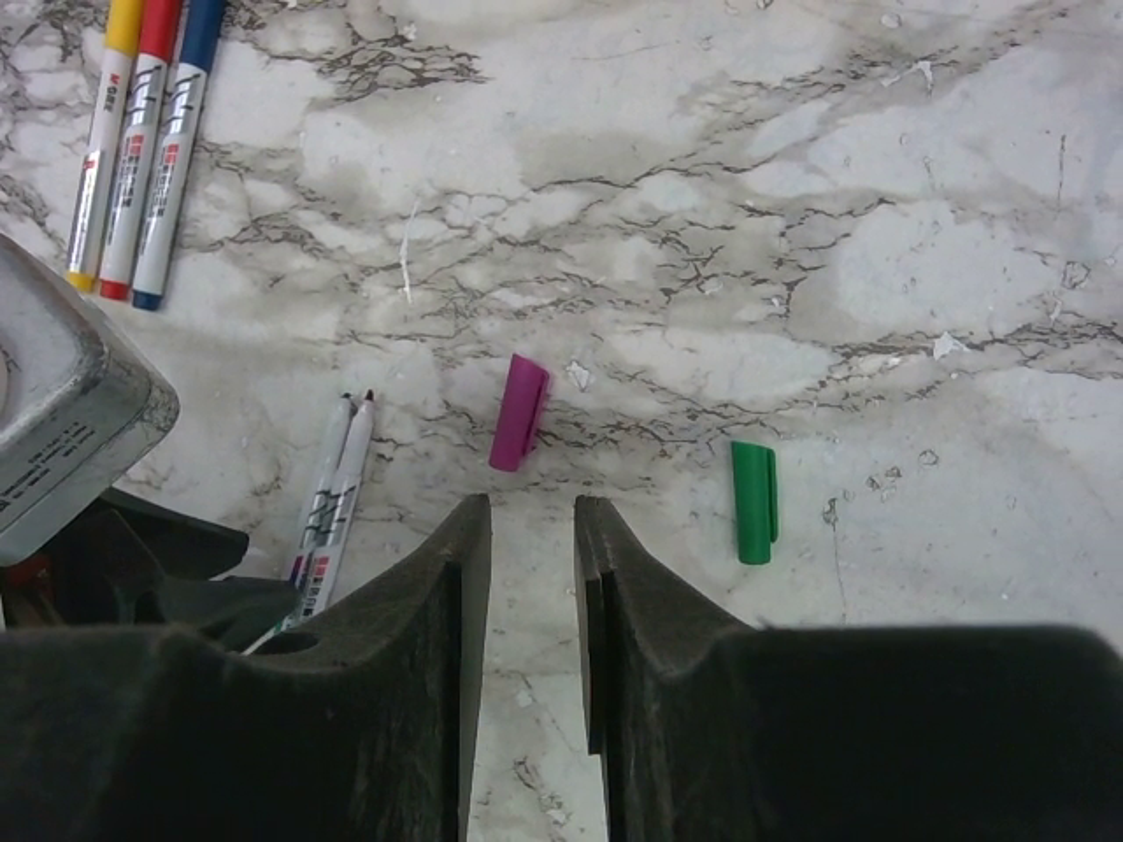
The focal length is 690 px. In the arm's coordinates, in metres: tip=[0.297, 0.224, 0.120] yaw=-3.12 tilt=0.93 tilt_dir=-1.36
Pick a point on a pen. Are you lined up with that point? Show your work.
Pen: at (123, 30)
Where the gripper would land if lowered straight down: (612, 480)
Gap right in the picture ≈ -0.196 m
Gap up in the picture ≈ 0.182 m
Picture right, in the arm's axes = (cos(yaw), sin(yaw)) = (cos(-3.12), sin(-3.12)) = (-1.000, -0.022)
Picture up, in the arm's axes = (-sin(yaw), cos(yaw)) = (0.022, -1.000)
Move = gap right * picture right + gap up * picture up = -0.196 * (-1.000, -0.022) + 0.182 * (0.022, -1.000) = (0.200, -0.178) m
New position = tip + move = (0.297, 0.224) + (0.200, -0.178) = (0.497, 0.046) m
Length of the move = sqrt(0.200^2 + (-0.178)^2) = 0.268 m
Lined up (within 0.02 m)? 0.268 >= 0.02, so no
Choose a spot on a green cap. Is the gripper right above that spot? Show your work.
Green cap: at (755, 463)
Where the gripper would land if lowered straight down: (612, 480)
Gap right in the picture ≈ 0.049 m
Gap up in the picture ≈ 0.006 m
Picture right, in the arm's axes = (cos(yaw), sin(yaw)) = (cos(-3.12), sin(-3.12)) = (-1.000, -0.022)
Picture up, in the arm's axes = (-sin(yaw), cos(yaw)) = (0.022, -1.000)
Move = gap right * picture right + gap up * picture up = 0.049 * (-1.000, -0.022) + 0.006 * (0.022, -1.000) = (-0.049, -0.007) m
New position = tip + move = (0.297, 0.224) + (-0.049, -0.007) = (0.248, 0.217) m
Length of the move = sqrt((-0.049)^2 + (-0.007)^2) = 0.049 m
Lined up (within 0.02 m)? 0.049 >= 0.02, so no
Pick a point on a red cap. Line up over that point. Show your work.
Red cap: at (114, 290)
Where the gripper would land if lowered straight down: (612, 480)
Gap right in the picture ≈ -0.207 m
Gap up in the picture ≈ 0.078 m
Picture right, in the arm's axes = (cos(yaw), sin(yaw)) = (cos(-3.12), sin(-3.12)) = (-1.000, -0.022)
Picture up, in the arm's axes = (-sin(yaw), cos(yaw)) = (0.022, -1.000)
Move = gap right * picture right + gap up * picture up = -0.207 * (-1.000, -0.022) + 0.078 * (0.022, -1.000) = (0.209, -0.073) m
New position = tip + move = (0.297, 0.224) + (0.209, -0.073) = (0.506, 0.151) m
Length of the move = sqrt(0.209^2 + (-0.073)^2) = 0.221 m
Lined up to begin with (within 0.02 m)? 0.221 >= 0.02, so no
